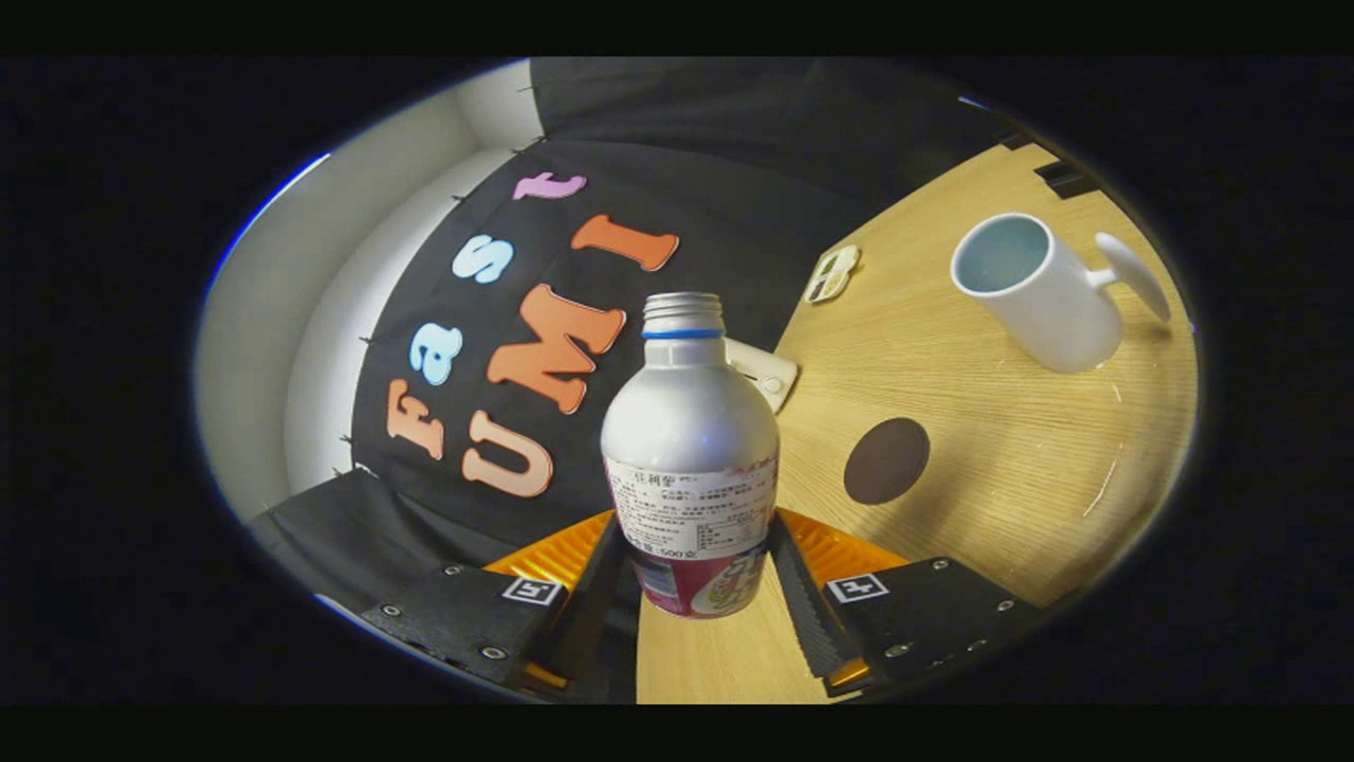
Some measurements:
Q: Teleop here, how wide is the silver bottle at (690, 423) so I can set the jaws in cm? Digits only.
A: 5.8
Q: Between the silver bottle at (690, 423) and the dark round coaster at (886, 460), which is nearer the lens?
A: silver bottle
